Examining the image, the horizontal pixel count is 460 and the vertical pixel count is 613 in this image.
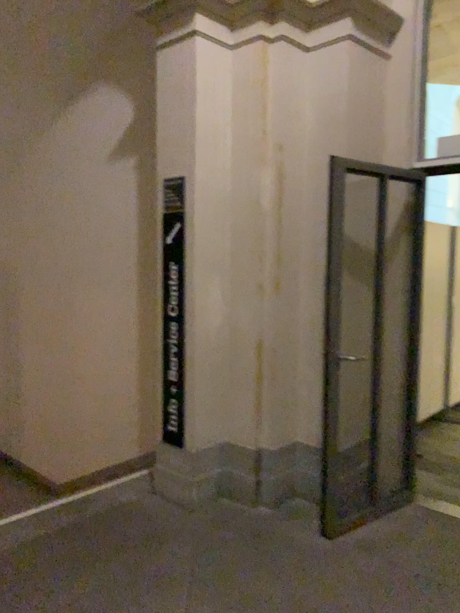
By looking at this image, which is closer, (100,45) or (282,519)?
(282,519)

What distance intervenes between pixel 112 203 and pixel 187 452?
85.5 inches

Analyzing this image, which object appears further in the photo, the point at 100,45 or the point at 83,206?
the point at 83,206

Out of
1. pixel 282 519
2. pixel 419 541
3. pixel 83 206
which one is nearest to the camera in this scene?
pixel 419 541

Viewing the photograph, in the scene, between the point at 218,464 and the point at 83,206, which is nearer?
the point at 218,464

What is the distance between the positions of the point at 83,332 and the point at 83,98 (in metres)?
2.05

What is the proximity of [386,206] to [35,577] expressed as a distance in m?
2.91

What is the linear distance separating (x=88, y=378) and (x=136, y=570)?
7.44ft

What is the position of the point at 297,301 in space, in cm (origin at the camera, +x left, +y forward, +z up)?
(-42, 328, 2)

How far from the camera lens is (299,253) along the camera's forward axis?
3244 millimetres

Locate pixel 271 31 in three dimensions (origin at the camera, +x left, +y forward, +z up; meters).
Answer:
(-0.24, 3.10, 1.65)

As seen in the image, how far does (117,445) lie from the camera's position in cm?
445

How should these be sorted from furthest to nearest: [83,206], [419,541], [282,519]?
[83,206] > [282,519] > [419,541]

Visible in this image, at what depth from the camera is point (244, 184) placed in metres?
3.22

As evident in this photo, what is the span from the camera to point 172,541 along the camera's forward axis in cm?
287

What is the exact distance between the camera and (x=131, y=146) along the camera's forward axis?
4.08 meters

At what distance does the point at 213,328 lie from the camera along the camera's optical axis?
10.9 ft

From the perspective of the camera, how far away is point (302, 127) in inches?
125

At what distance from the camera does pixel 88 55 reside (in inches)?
168

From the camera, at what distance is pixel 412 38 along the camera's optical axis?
328 centimetres

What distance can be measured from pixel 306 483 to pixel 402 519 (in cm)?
62

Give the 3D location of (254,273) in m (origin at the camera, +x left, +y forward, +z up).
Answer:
(-0.14, 3.23, 0.20)

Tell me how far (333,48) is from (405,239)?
4.17ft
